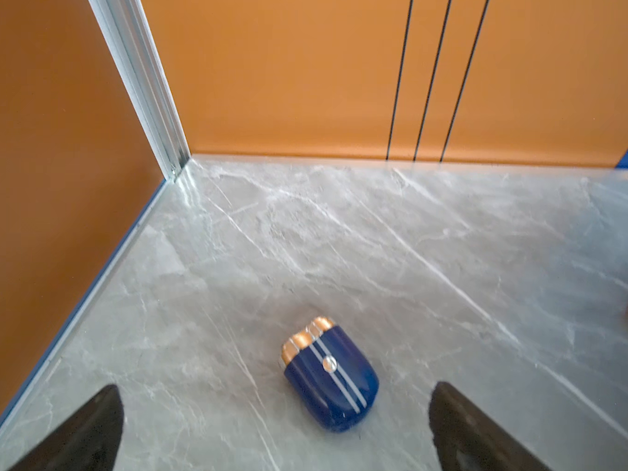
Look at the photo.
am i right that the surface at (380, 12) is further from camera than the surface at (15, 272)
(Y/N)
Y

Depth comparison between the surface at (160, 133) and the surface at (45, 99): which is farther?
surface at (160, 133)

Distance of the surface at (436, 313) from the lens (mm)?
294

Let me know the depth of the surface at (190, 222). Answer in mm.
378

